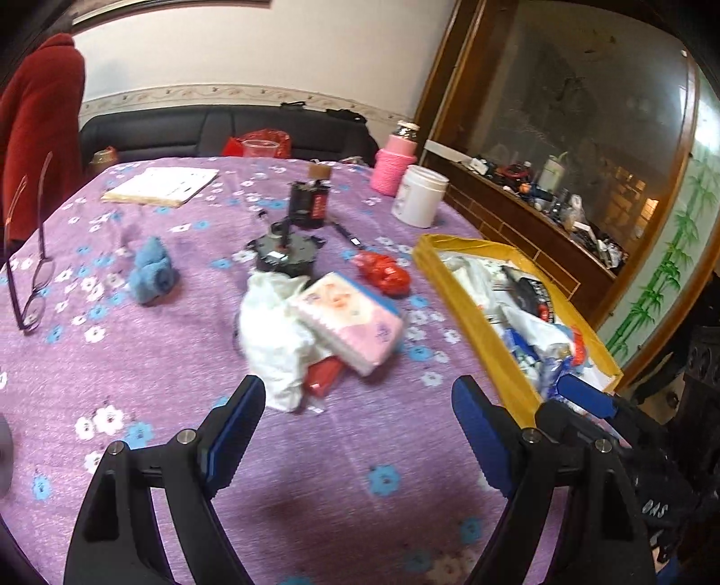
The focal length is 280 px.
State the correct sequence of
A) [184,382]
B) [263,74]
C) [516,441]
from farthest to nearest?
1. [263,74]
2. [184,382]
3. [516,441]

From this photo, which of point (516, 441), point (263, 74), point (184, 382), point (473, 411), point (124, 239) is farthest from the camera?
point (263, 74)

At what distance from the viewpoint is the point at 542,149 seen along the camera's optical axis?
97.7cm

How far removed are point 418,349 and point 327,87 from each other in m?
1.80

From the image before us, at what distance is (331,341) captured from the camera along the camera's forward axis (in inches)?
7.61

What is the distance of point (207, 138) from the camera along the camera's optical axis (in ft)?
3.59

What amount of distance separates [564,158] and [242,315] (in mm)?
1390

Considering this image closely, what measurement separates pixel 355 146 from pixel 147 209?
1447 millimetres

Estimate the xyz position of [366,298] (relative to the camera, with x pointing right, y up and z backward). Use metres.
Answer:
(0.006, 0.003, -0.224)

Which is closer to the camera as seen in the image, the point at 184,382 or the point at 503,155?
the point at 184,382

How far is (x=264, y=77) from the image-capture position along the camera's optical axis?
3.836 feet

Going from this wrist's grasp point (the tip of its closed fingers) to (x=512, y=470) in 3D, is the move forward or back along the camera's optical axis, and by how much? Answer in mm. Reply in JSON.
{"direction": "back", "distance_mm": 72}

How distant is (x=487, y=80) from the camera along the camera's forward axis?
1185mm

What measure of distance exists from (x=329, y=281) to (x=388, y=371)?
0.09 metres

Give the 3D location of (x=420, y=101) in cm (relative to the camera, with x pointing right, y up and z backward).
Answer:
(42.5, 138.0, -150.6)

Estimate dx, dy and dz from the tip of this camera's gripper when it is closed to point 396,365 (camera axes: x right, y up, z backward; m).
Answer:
(0.034, -0.022, -0.113)

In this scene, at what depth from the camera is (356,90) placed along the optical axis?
144.1 cm

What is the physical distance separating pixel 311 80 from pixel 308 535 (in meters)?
1.93

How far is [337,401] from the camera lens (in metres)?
0.20

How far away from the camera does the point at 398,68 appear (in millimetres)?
1410

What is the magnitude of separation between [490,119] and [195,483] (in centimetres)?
184.2

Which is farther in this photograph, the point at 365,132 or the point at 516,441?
the point at 365,132

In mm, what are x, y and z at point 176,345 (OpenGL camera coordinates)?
(-149, -36, -188)

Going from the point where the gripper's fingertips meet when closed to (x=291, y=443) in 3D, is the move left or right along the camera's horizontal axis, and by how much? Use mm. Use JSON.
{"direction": "left", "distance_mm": 45}

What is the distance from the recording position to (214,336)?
0.683 feet

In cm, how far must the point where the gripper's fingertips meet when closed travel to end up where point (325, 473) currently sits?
8.3

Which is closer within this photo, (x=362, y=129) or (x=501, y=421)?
(x=501, y=421)
